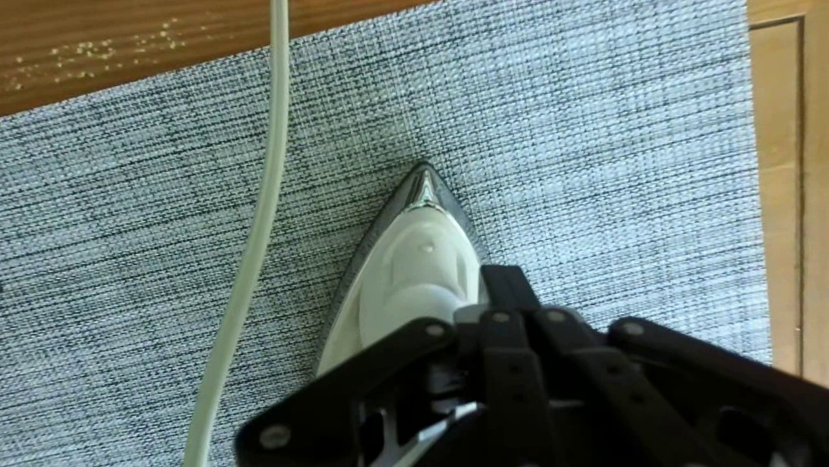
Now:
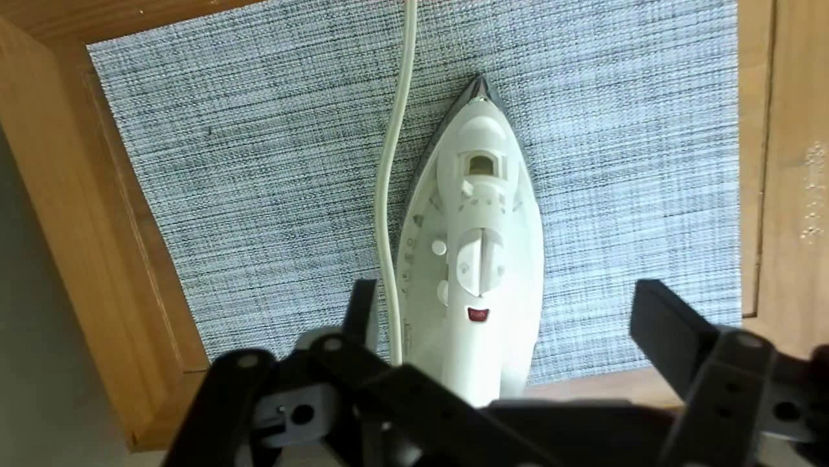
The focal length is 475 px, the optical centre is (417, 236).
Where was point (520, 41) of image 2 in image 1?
[453, 144]
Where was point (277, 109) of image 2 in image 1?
[102, 251]
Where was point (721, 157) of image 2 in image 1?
[742, 287]
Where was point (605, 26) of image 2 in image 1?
[571, 120]
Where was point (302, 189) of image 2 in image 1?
[151, 360]
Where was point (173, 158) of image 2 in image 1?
out of view
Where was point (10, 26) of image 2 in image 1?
out of view
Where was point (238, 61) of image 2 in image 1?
[33, 188]
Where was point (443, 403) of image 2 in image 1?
on the gripper
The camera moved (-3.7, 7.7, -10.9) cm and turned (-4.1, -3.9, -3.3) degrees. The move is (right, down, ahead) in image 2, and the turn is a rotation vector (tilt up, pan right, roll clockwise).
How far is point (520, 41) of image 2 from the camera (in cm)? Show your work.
In image 1: (453, 144)
Lens distortion: small
With the camera's turn undone = (453, 144) rotated by (4.1, 3.9, 3.3) degrees = (493, 111)
Parallax in y = 111 − 41 = 70 px
Pixels from centre = 111 − 236 = -125 px
Depth = (focal length × move down − pixels from centre × move ahead) / parallax = (475 × 7.7 − (-125) × (-10.9)) / 70 = (3657.5 − 1362.5) / 70 = 2295 / 70 = 32.8 cm
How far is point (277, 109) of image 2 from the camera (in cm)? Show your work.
In image 1: (102, 251)
Lens distortion: small
With the camera's turn undone = (102, 251) rotated by (4.1, 3.9, 3.3) degrees = (147, 201)
Parallax in x = 147 − 277 = -130 px
Pixels from centre = 147 − 417 = -270 px
Depth = (focal length × move right − pixels from centre × move ahead) / parallax = (475 × (-3.7) − (-270) × (-10.9)) / (-130) = (-1757.5 − 2943) / (-130) = -4700.5 / (-130) = 36.2 cm
